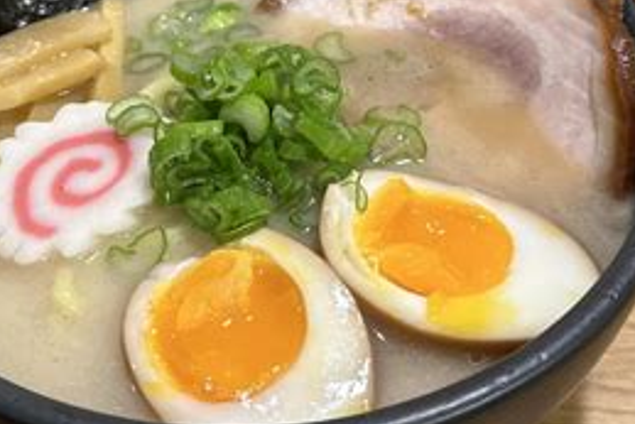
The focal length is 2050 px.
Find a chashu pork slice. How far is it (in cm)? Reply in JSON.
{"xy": [496, 28], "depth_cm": 47.7}
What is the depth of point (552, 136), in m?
0.464
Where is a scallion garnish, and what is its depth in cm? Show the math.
Location: (253, 123)
Edges: (114, 104), (422, 158)
Size in pixels = √((422 − 114)² + (158 − 104)²) = 313 px
Actual size ≈ 7.0 cm
Depth = focal length × actual size ÷ size in pixels = 2050 × 7.0 ÷ 313 = 45.8 cm
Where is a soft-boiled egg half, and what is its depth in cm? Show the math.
Location: (452, 258)
Edges: (322, 221), (582, 295)
Size in pixels = √((582 − 322)² + (295 − 221)²) = 270 px
Actual size ≈ 5.7 cm
Depth = focal length × actual size ÷ size in pixels = 2050 × 5.7 ÷ 270 = 43.3 cm
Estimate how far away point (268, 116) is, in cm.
45.3
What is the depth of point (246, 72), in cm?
45.9
